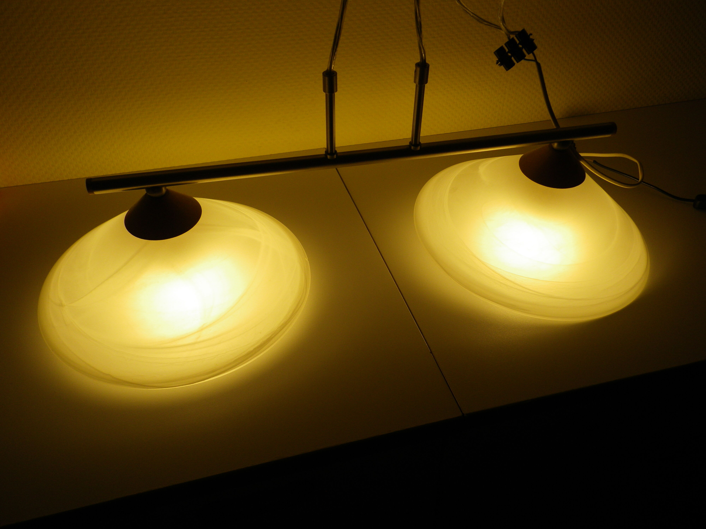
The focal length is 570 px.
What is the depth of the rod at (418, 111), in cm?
59.7
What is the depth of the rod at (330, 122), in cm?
59.0
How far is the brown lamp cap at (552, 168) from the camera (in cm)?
68.0
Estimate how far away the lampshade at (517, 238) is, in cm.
72.8
